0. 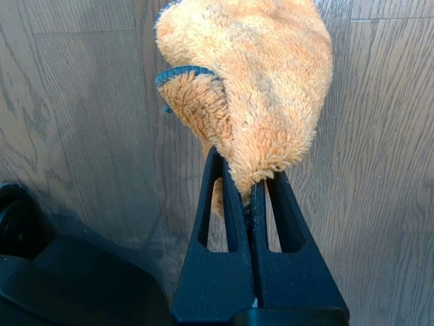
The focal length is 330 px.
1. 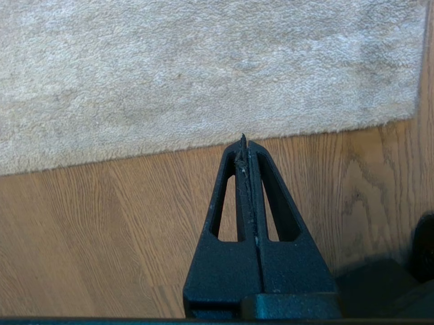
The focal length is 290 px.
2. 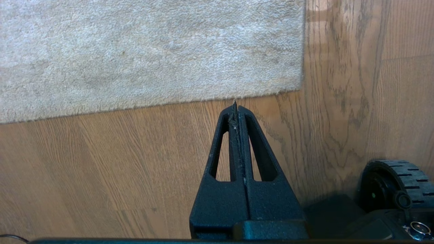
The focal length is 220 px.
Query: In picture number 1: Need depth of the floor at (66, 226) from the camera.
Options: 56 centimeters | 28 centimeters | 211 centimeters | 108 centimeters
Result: 56 centimeters
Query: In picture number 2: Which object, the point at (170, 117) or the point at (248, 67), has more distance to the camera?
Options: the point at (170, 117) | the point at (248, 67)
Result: the point at (170, 117)
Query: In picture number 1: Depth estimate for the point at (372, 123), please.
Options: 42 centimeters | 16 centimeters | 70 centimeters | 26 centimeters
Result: 42 centimeters
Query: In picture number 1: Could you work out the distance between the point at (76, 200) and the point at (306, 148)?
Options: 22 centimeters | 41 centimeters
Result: 41 centimeters
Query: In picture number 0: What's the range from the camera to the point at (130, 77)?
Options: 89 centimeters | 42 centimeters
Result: 42 centimeters
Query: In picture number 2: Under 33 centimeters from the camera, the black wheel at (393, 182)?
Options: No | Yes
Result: No
